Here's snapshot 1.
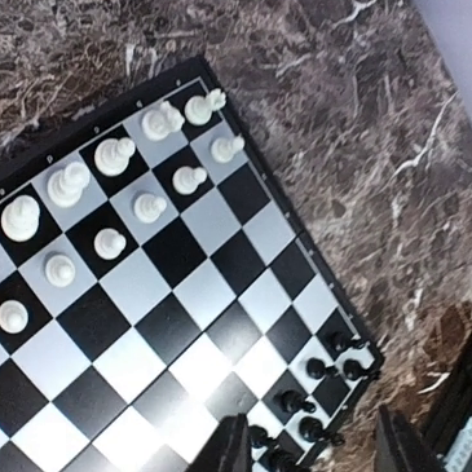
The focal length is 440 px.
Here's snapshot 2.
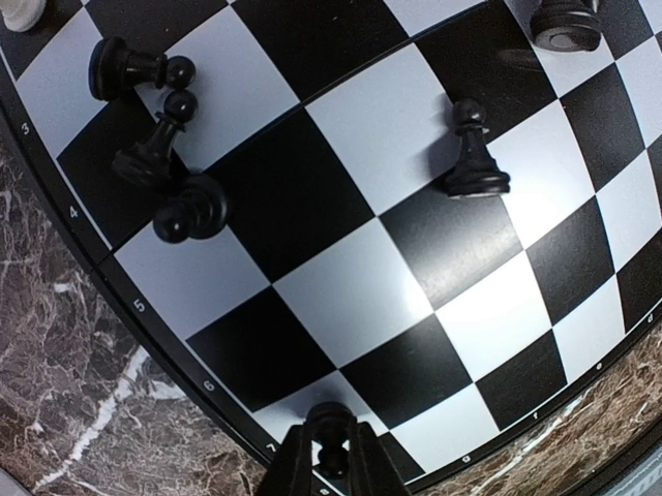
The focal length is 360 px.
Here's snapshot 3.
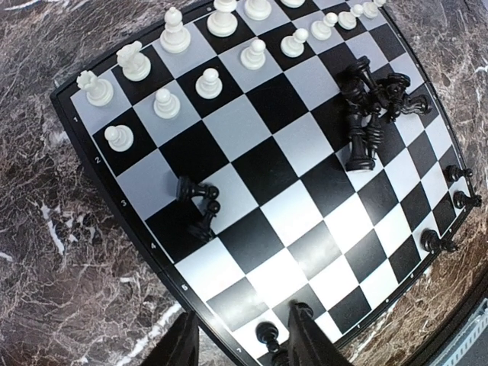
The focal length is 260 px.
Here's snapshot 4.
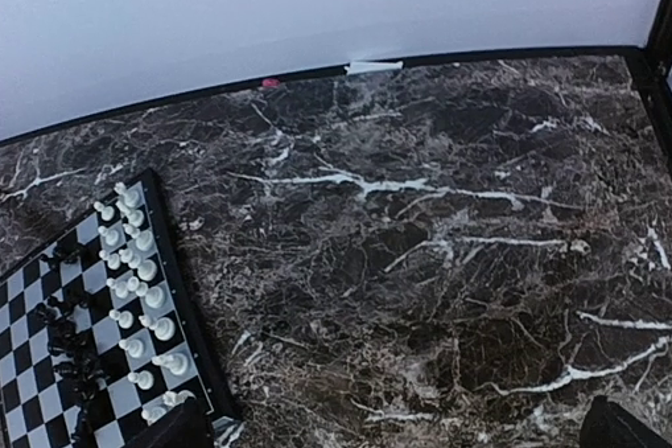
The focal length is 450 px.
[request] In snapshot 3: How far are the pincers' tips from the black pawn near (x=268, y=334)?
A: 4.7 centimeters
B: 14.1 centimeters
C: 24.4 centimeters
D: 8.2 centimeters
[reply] D
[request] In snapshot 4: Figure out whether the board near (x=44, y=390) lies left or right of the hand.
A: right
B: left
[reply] B
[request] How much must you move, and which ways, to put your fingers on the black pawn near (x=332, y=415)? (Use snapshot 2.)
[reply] Right: 0.1 centimeters; up: 0.4 centimeters; forward: 0.5 centimeters
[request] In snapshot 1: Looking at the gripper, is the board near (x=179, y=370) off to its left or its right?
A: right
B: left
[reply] B
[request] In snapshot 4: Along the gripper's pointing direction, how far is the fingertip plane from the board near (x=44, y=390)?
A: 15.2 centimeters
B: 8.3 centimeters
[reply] A
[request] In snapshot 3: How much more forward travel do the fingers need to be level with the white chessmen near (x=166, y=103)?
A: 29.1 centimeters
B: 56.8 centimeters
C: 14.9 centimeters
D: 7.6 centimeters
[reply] D
